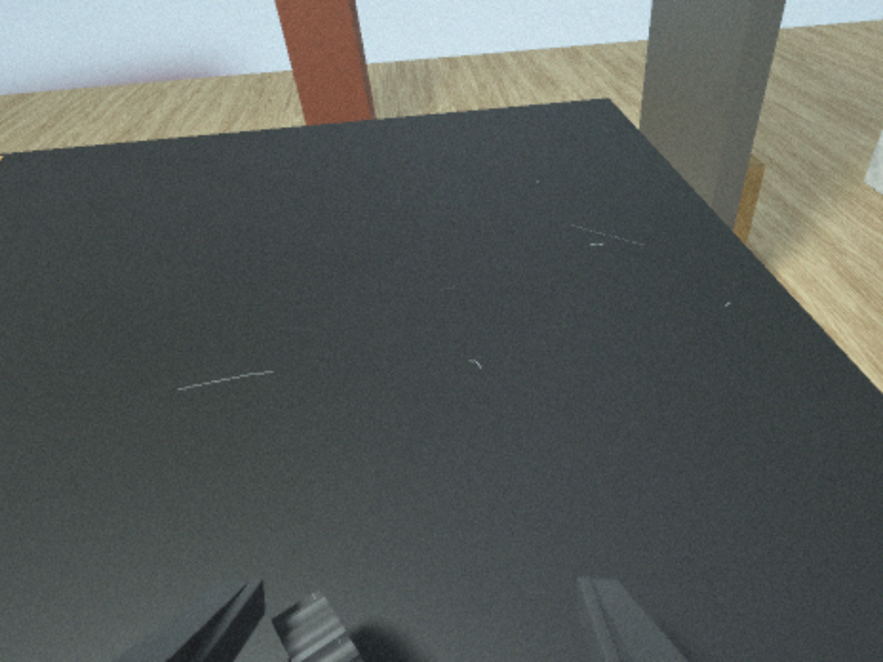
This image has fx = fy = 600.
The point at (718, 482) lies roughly 96 mm from the fingertips.
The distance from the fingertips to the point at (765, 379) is 143 mm.
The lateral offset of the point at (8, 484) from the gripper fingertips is 134 mm to the left.
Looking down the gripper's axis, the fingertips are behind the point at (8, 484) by 72 mm.
